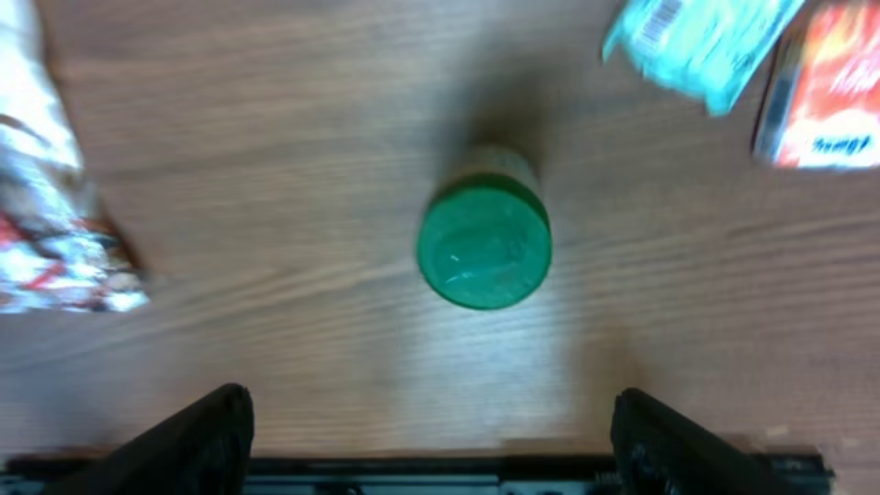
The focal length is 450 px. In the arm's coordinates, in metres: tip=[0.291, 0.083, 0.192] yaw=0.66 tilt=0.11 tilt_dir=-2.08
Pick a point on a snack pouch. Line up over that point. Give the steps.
Snack pouch: pixel (820, 121)
Going straight down, the gripper lands at: (463, 206)
Offset right in the picture ≈ 0.174 m
Offset up in the picture ≈ 0.031 m
Picture right, in the arm's axes = (cos(yaw), sin(yaw)) = (cos(0.66), sin(0.66)) = (0.790, 0.613)
Picture up, in the arm's axes = (-sin(yaw), cos(yaw)) = (-0.613, 0.790)
Move = offset right * picture right + offset up * picture up = 0.174 * (0.790, 0.613) + 0.031 * (-0.613, 0.790) = (0.118, 0.131) m
Target = tip + move = (0.291, 0.083) + (0.118, 0.131) = (0.409, 0.214) m
Length of the move = sqrt(0.118^2 + 0.131^2) = 0.176 m
Lined up to begin with (within 0.02 m)? 0.176 >= 0.02, so no
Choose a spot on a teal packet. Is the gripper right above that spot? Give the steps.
Teal packet: pixel (697, 41)
Going straight down, the gripper lands at: (463, 206)
Offset right in the picture ≈ 0.109 m
Offset up in the picture ≈ 0.066 m
Picture right, in the arm's axes = (cos(yaw), sin(yaw)) = (cos(0.66), sin(0.66)) = (0.790, 0.613)
Picture up, in the arm's axes = (-sin(yaw), cos(yaw)) = (-0.613, 0.790)
Move = offset right * picture right + offset up * picture up = 0.109 * (0.790, 0.613) + 0.066 * (-0.613, 0.790) = (0.046, 0.119) m
Target = tip + move = (0.291, 0.083) + (0.046, 0.119) = (0.337, 0.202) m
Length of the move = sqrt(0.046^2 + 0.119^2) = 0.128 m
Lined up (within 0.02 m)? 0.128 >= 0.02, so no
